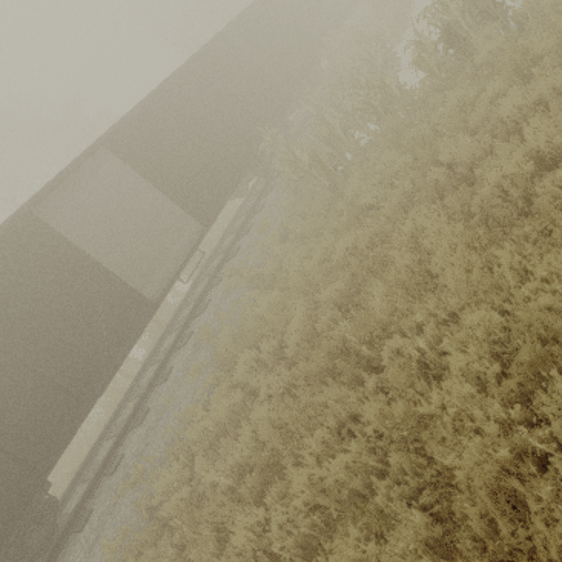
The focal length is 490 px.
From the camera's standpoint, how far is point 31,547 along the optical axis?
9144 millimetres

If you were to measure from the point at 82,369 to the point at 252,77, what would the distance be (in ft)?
39.1

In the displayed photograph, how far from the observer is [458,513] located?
4.01 metres

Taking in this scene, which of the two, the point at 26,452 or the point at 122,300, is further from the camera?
the point at 122,300

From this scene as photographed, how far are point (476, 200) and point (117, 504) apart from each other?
793 cm

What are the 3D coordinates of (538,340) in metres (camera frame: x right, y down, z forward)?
(2.15, 0.46, 4.23)

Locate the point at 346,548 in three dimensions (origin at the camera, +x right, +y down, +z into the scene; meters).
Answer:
(0.54, 2.18, 4.45)

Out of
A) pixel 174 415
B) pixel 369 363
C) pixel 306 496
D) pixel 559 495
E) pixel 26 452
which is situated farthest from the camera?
pixel 174 415

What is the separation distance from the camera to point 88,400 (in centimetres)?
998

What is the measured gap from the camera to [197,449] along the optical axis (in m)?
8.79

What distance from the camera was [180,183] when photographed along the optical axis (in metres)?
13.3

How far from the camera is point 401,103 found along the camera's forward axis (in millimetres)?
11100

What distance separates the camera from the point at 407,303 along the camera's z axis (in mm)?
6094

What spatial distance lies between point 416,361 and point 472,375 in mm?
1034

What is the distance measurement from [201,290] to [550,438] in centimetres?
1047

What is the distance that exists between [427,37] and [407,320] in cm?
826

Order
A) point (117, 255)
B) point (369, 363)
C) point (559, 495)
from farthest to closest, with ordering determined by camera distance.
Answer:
point (117, 255), point (369, 363), point (559, 495)

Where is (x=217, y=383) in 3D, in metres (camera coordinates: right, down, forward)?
(-1.27, 1.95, 10.09)

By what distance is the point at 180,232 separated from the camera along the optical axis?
16.9 meters

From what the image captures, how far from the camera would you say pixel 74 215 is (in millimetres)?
14753

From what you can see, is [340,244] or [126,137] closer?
[340,244]

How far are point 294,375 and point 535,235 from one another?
4110 millimetres

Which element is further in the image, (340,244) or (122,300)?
(122,300)
